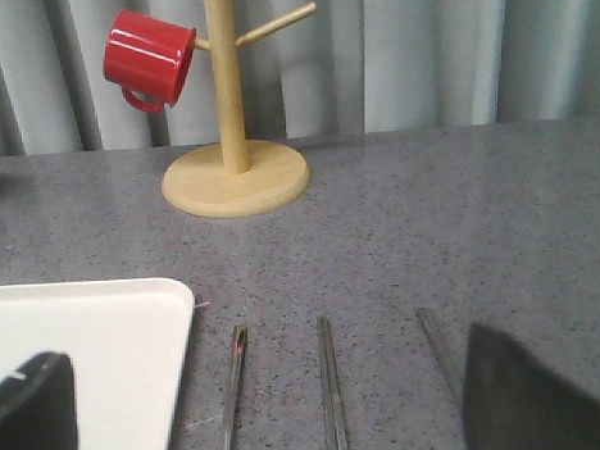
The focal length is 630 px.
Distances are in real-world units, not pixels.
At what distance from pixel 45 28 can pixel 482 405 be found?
670 millimetres

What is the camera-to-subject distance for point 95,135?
0.73 m

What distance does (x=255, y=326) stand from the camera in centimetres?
44.6

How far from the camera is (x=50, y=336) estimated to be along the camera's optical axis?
17.42 inches

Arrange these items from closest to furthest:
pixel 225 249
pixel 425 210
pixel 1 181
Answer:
pixel 225 249
pixel 425 210
pixel 1 181

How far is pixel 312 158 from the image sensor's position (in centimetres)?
66.9

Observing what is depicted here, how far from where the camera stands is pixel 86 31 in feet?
2.12

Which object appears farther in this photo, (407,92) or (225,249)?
(407,92)

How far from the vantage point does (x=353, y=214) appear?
56.7 cm

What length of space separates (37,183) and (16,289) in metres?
0.21

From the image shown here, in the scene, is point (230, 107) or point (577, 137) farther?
point (577, 137)

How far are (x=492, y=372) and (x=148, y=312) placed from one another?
0.39 metres

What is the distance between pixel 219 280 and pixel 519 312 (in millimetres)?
219

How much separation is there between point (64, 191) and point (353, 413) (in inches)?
15.79

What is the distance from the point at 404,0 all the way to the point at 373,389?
0.41 metres

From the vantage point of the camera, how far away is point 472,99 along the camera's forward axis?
708 mm

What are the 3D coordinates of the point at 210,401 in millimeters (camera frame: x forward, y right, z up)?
(388, -55, -109)

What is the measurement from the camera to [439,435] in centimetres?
36.2

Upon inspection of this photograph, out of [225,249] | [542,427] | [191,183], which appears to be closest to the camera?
[542,427]

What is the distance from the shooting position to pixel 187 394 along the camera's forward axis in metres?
0.40

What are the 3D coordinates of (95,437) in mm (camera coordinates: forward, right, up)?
(368, -120, -125)

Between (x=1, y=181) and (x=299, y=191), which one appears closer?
(x=299, y=191)

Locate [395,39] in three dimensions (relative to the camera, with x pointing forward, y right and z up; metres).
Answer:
(0.661, 0.098, 0.192)
